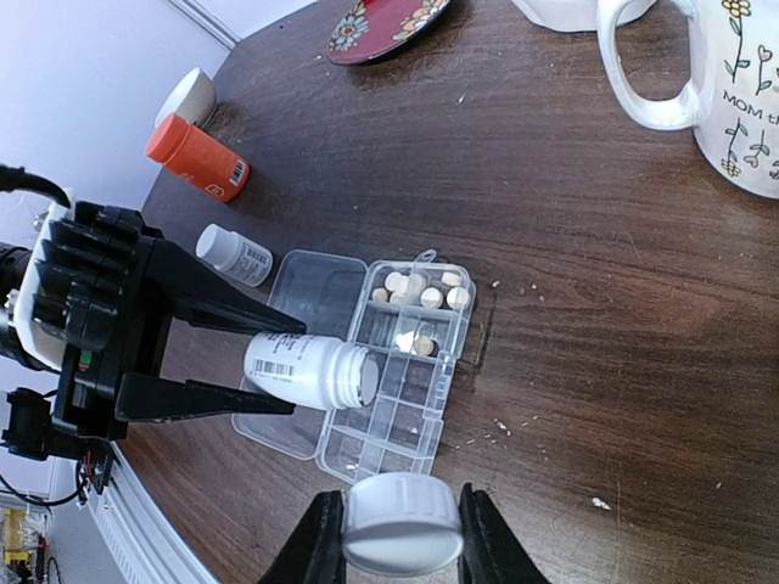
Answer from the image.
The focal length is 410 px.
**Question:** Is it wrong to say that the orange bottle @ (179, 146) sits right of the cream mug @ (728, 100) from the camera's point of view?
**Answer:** Yes.

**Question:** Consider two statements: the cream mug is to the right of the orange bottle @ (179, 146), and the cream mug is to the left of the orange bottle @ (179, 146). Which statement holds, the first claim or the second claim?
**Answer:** The first claim.

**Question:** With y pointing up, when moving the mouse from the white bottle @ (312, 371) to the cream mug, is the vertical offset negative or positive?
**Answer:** Positive.

